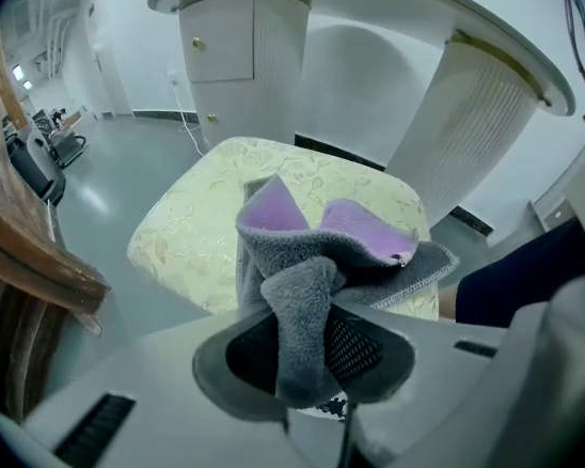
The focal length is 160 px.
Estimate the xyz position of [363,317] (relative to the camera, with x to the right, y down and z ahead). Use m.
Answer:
(0.033, 0.040, 0.069)

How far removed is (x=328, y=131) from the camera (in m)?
0.77

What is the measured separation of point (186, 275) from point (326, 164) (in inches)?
7.93

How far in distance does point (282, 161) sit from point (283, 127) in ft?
1.35

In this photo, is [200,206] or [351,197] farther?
[351,197]

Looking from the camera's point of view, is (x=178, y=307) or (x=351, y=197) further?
(x=178, y=307)

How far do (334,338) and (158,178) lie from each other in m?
1.12

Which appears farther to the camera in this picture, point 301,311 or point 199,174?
point 199,174

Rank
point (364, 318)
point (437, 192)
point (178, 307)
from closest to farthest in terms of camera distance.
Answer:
1. point (364, 318)
2. point (437, 192)
3. point (178, 307)

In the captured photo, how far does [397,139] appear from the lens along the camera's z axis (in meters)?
0.64

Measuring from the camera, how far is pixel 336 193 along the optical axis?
0.17m

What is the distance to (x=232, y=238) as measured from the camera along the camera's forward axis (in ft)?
0.45

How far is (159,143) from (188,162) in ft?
1.61

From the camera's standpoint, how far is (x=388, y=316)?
0.07 metres

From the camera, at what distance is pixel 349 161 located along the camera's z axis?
0.692 feet

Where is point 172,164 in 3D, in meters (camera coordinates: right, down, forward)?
(-0.755, -0.424, 0.822)

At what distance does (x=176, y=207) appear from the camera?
148 mm

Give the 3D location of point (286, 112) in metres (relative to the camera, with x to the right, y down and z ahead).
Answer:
(-0.022, -0.404, 0.455)

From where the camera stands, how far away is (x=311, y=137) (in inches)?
32.94

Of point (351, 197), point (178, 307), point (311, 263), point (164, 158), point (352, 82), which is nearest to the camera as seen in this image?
point (311, 263)

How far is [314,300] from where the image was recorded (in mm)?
82

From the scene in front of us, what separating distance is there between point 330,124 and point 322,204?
2.672ft

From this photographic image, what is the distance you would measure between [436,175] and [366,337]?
0.50 meters
